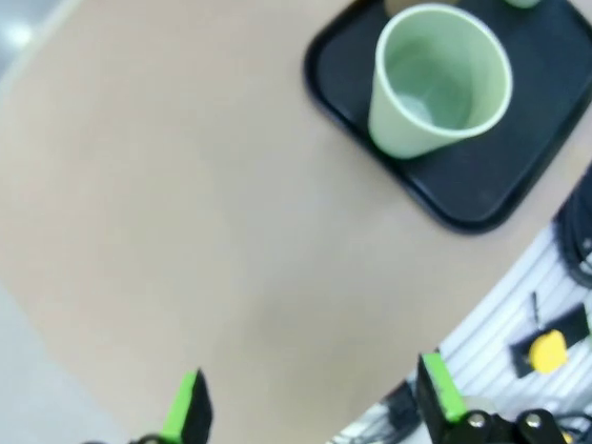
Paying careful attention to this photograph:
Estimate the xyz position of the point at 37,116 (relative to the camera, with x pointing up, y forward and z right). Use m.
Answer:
(0.136, 0.394, -0.324)

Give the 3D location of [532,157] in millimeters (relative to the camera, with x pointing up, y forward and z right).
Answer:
(70, 349, 251)

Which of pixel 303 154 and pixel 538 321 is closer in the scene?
pixel 303 154

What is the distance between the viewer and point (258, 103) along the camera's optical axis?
0.372m

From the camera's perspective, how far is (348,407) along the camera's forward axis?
1.220 feet

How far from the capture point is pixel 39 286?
399mm

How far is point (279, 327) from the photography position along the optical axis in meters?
0.376

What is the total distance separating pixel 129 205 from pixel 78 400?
46.4 cm

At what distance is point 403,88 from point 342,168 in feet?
0.319

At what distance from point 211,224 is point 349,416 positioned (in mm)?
250

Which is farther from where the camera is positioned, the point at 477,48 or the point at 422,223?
the point at 422,223

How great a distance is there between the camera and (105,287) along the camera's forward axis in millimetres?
390

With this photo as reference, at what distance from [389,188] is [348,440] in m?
0.366

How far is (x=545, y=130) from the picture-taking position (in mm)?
347

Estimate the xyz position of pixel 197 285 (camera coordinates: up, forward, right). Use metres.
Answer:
(-0.065, 0.382, -0.101)

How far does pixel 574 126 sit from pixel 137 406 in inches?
23.43

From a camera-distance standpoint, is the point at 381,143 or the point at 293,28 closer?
the point at 381,143

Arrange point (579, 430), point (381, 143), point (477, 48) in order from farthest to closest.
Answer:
point (579, 430)
point (381, 143)
point (477, 48)

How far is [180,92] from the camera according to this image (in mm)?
378

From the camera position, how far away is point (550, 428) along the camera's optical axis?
85mm

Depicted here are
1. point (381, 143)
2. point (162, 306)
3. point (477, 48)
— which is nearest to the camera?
point (477, 48)

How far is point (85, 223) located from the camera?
0.391 metres

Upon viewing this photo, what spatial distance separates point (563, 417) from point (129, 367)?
2.213ft
